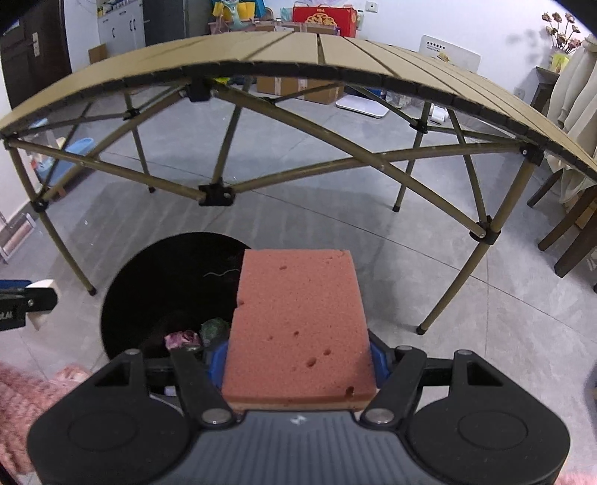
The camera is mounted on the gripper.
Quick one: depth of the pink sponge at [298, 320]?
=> 5.1 inches
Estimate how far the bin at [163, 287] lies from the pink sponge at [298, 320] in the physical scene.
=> 13.1 inches
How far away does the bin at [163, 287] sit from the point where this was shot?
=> 15.3 inches
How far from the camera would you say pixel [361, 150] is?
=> 10.8 inches
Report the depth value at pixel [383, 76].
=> 6.4 inches
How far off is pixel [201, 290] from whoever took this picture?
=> 17.4 inches
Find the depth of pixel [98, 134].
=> 48.2 inches
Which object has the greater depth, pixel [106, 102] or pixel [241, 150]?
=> pixel [106, 102]
